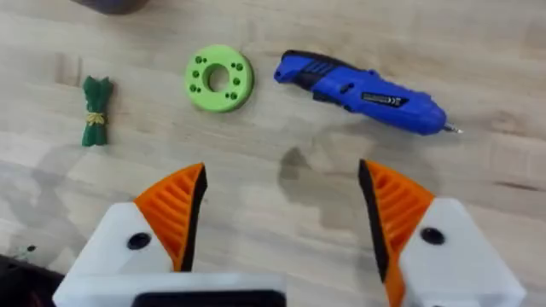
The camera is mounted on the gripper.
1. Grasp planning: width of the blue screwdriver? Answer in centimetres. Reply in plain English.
Somewhere near 4.9 cm.
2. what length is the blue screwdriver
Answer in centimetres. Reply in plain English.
Around 19.8 cm, longest side.
